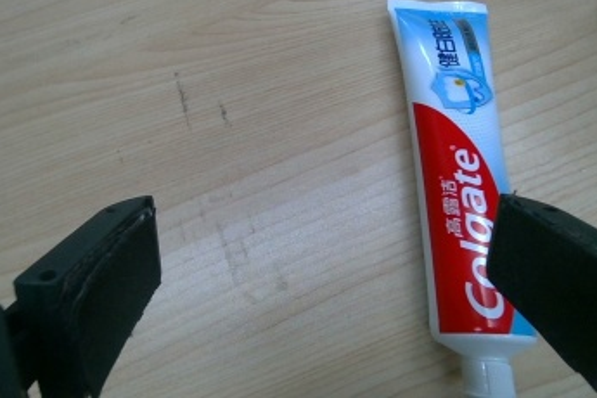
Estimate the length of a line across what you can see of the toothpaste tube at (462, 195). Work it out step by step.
Actual span: about 3.7 cm
Edges: (420, 202), (507, 189)
Apparent span = sqrt((507 - 420)^2 + (202 - 189)^2) = 88 px
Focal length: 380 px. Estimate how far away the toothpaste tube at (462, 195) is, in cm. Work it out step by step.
Depth = focal length * actual span / apparent span = 380 * 3.7 / 88 = 16.0 cm
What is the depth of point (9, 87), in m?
0.233
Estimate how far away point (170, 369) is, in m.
0.173
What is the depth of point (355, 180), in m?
0.196
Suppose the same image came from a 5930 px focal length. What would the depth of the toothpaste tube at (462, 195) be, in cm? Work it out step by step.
Depth = focal length * actual span / apparent span = 5930 * 3.7 / 88 = 249.3 cm
